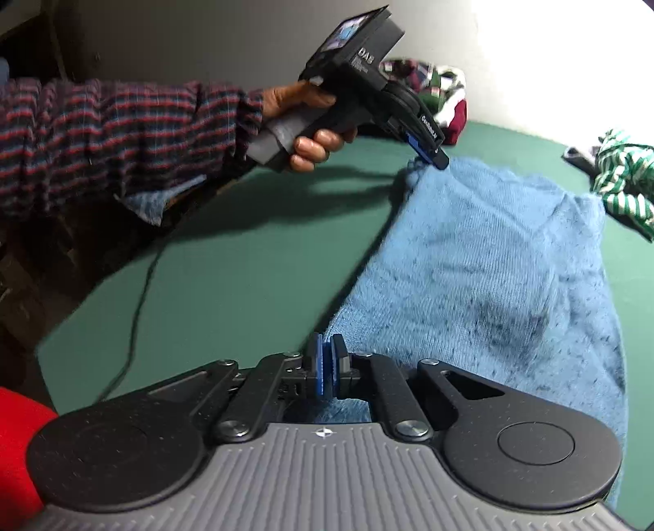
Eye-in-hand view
> I want to know how far the spot at (350, 385) is from the spot at (274, 196).
[A] 31.8 centimetres
[B] 69.2 centimetres
A
> I need to know if the spot at (292, 27) is closer than 90 centimetres to the camera.
[A] No
[B] Yes
B
> Length of the straight line joining the spot at (203, 266) and the spot at (566, 380)?
[A] 32.6 centimetres
[B] 50.5 centimetres
[C] 78.4 centimetres
A
> From where this photo was taken, how far away is the spot at (551, 261)?
[A] 9.6 centimetres
[B] 6.6 centimetres
[C] 20.5 centimetres
[D] 14.1 centimetres
C
> In terms of depth, which comes first from the camera: the spot at (274, 196) or the spot at (421, 196)?
[A] the spot at (274, 196)
[B] the spot at (421, 196)
B
